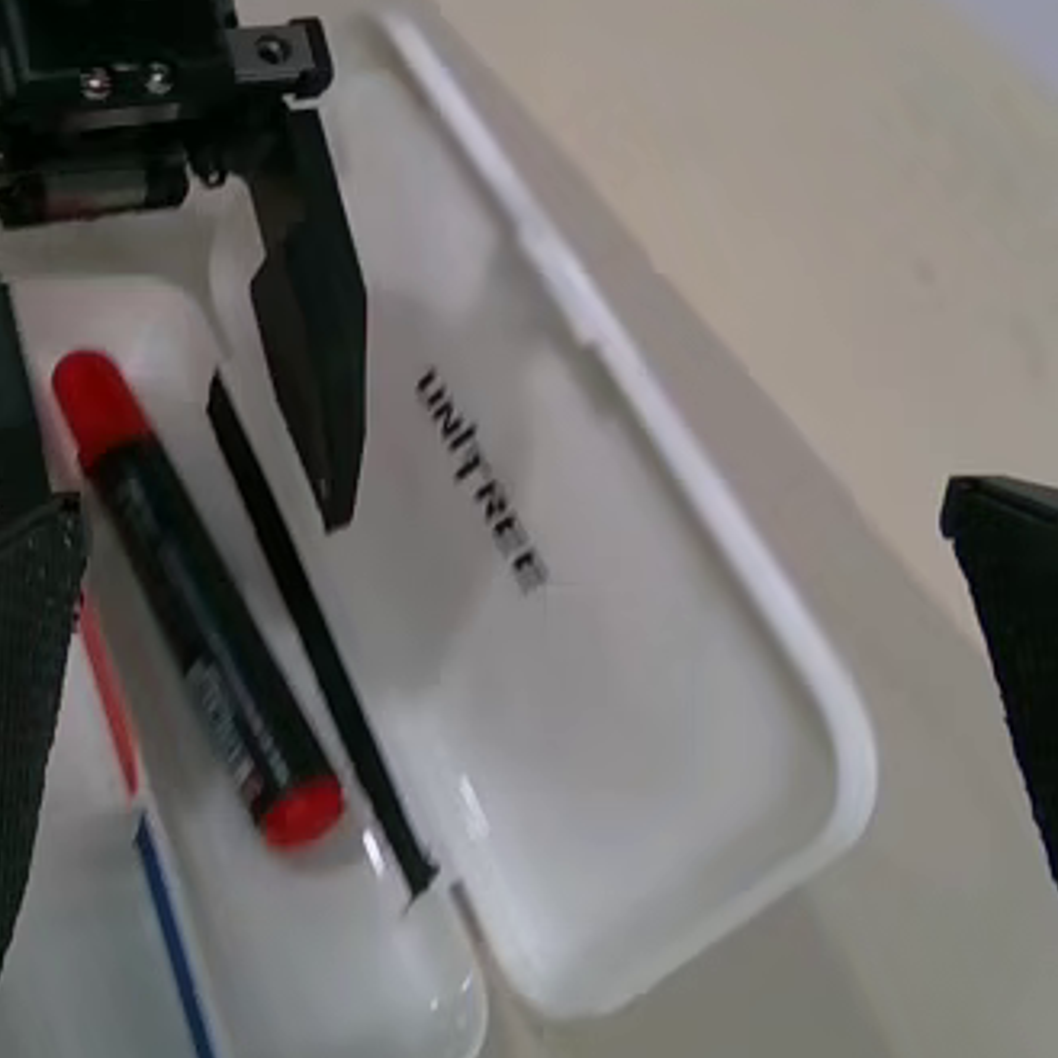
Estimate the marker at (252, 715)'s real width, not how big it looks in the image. roughly 17 mm
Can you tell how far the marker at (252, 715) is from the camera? roughly 239 mm
